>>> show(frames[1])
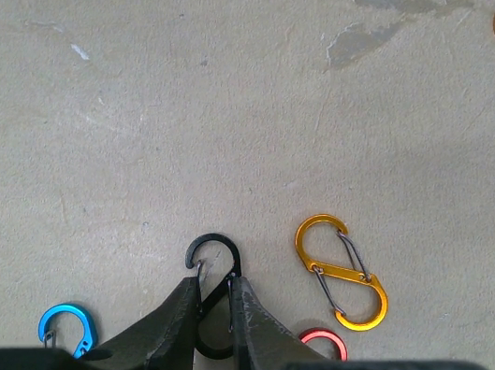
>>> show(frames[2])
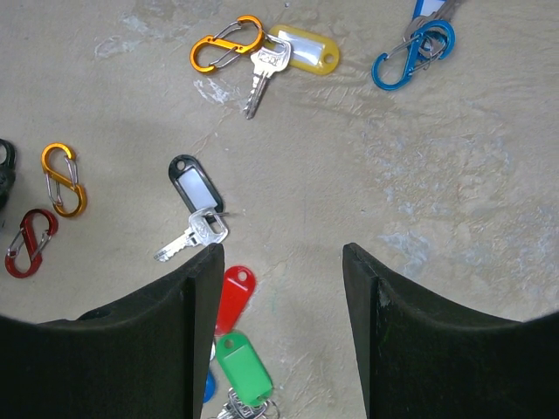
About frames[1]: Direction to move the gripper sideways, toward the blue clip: left.
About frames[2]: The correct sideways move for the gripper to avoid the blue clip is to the left.
